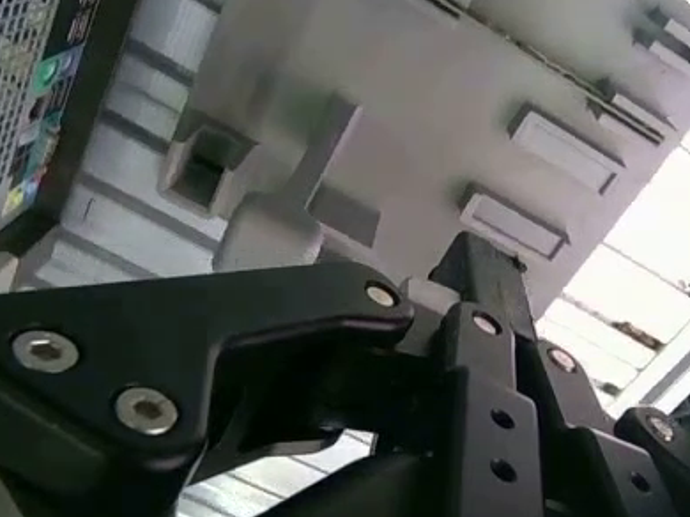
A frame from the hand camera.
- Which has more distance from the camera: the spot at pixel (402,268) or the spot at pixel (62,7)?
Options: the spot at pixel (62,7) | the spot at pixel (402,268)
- the spot at pixel (402,268)
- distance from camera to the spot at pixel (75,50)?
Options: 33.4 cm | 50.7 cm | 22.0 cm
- 33.4 cm
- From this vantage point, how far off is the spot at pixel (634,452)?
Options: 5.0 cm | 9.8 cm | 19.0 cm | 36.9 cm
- 9.8 cm
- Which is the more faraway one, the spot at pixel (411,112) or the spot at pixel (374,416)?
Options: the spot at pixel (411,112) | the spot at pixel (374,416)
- the spot at pixel (411,112)
